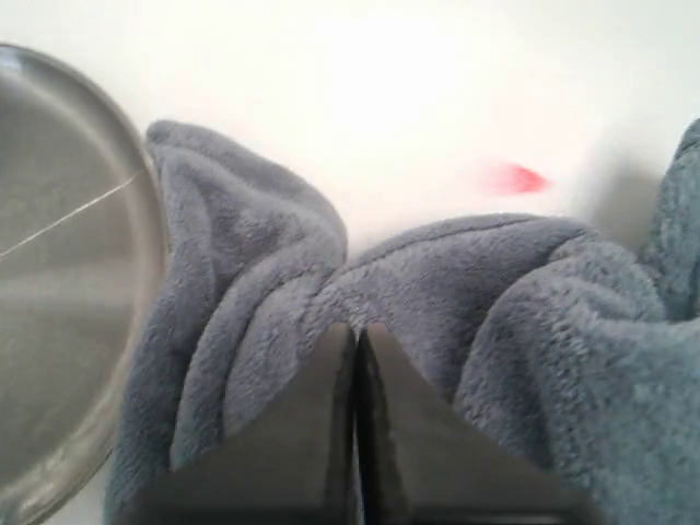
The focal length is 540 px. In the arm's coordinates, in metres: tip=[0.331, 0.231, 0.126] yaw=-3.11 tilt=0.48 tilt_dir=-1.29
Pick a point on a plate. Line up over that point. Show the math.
Plate: at (55, 275)
Going straight down, the gripper lands at: (382, 340)
Gap right in the image ≈ -0.169 m
Gap up in the image ≈ 0.029 m
Image right, in the arm's axes = (cos(yaw), sin(yaw)) = (cos(-3.11), sin(-3.11)) = (-1.000, -0.032)
Image up, in the arm's axes = (-sin(yaw), cos(yaw)) = (0.032, -1.000)
Move = gap right · image right + gap up · image up = -0.169 · (-1.000, -0.032) + 0.029 · (0.032, -1.000) = (0.170, -0.024) m
New position = tip + move = (0.331, 0.231) + (0.170, -0.024) = (0.501, 0.207) m
Distance to move = √(0.170² + (-0.024)²) = 0.172 m
Lined up before the move (within 0.02 m)? 0.172 ≥ 0.02, so no
